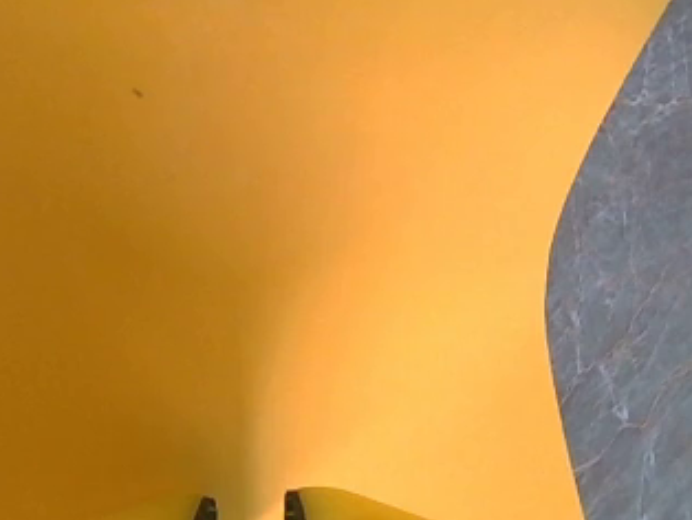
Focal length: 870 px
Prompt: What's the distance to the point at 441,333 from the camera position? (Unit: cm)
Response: 11.7 cm.

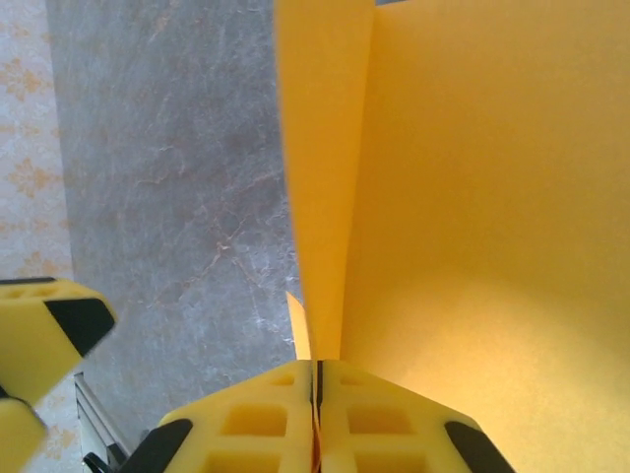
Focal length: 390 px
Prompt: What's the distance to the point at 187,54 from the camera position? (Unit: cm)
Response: 23.9 cm.

